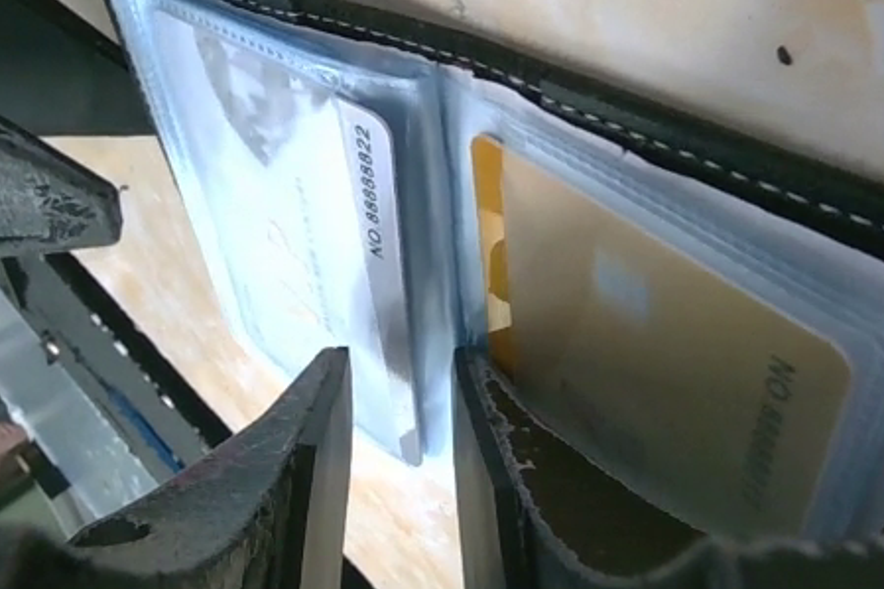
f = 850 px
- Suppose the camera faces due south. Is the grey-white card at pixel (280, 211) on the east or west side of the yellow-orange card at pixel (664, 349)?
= east
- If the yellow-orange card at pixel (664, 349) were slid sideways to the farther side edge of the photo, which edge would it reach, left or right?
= left
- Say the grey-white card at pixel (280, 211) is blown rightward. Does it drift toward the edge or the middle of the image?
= the middle
